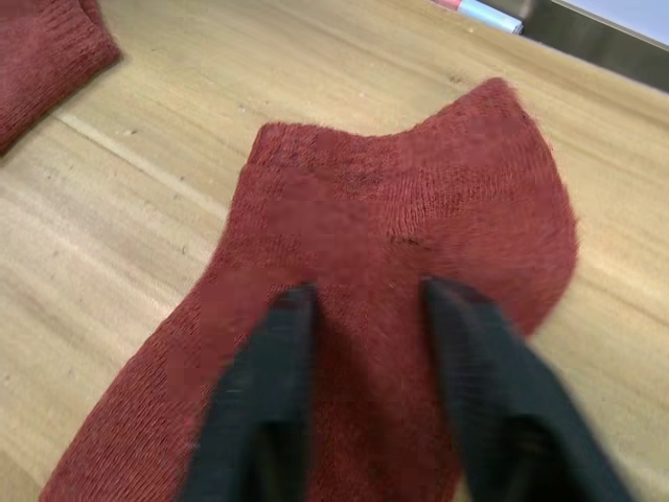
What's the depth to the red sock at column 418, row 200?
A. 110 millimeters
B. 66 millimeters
A
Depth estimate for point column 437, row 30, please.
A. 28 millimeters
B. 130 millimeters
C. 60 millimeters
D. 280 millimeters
B
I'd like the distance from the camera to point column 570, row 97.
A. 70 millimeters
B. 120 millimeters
B
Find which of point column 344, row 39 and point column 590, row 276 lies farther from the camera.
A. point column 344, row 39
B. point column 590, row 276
A
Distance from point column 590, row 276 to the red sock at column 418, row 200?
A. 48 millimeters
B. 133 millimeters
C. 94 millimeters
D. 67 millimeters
A
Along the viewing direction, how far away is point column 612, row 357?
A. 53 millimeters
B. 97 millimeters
B
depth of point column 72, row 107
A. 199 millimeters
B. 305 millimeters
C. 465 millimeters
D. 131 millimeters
D
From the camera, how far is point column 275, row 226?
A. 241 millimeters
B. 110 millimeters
B
